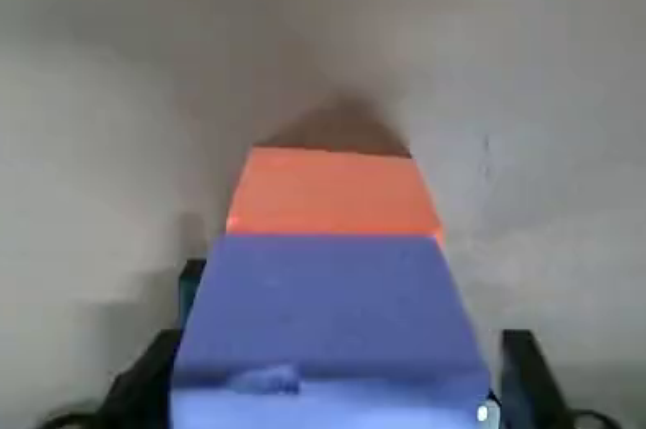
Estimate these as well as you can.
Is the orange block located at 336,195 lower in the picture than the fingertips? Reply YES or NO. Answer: NO
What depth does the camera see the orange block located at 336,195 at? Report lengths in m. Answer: 0.198
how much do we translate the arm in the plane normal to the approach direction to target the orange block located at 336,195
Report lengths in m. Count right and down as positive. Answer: (-0.007, -0.027)
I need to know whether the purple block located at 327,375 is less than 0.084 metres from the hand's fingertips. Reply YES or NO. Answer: YES
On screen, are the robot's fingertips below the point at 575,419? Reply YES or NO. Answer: NO
